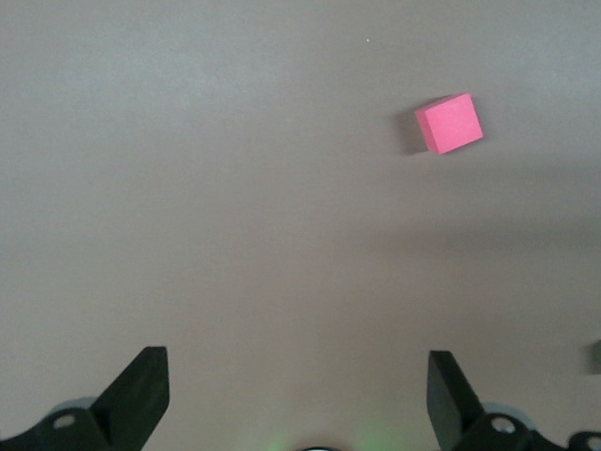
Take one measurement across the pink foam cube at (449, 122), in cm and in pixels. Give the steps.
Real size: about 6.3 cm
Opposite edges: (441, 99), (457, 146)
Apparent size = sqrt((457 - 441)^2 + (146 - 99)^2) = 50 px
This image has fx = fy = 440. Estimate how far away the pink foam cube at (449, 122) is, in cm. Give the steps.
Distance = focal length * real size / apparent size = 440 * 6.3 / 50 = 55.4 cm
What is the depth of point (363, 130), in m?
0.61
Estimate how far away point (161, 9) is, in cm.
57.9
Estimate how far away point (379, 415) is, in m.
0.71
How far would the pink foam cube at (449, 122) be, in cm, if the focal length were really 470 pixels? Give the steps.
Distance = focal length * real size / apparent size = 470 * 6.3 / 50 = 59.2 cm
